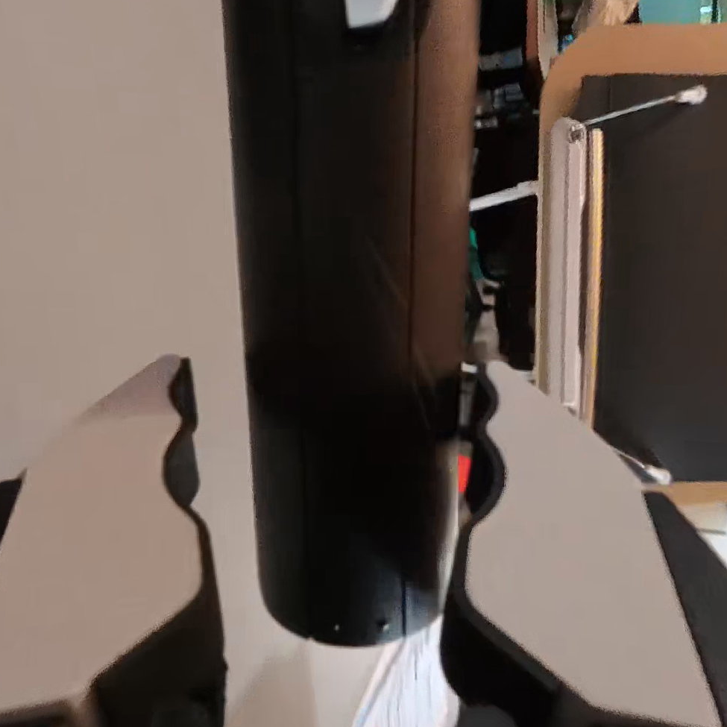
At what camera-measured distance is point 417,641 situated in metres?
0.581

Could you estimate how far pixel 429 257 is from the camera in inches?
4.21

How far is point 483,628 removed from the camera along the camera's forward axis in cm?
7.0

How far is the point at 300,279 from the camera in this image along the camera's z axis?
10.5 cm

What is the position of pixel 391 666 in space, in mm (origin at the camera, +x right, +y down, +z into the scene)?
(21, 265, 509)

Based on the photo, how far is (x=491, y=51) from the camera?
2.107m

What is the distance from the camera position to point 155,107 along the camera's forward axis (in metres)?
0.233

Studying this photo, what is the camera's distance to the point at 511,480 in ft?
0.306

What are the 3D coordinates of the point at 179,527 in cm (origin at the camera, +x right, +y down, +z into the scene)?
(-2.6, 2.3, 8.1)

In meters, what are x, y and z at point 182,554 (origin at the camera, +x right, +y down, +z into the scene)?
(-0.024, 0.025, 0.077)

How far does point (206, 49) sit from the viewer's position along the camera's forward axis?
10.42 inches

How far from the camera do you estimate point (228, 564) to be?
0.905 feet
